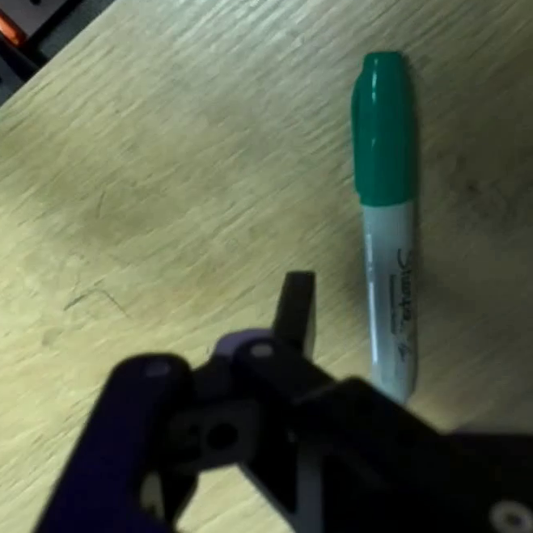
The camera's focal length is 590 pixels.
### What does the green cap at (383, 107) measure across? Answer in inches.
0.9 in

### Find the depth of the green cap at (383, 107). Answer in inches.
8.0 in

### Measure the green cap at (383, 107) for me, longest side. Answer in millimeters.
52 mm

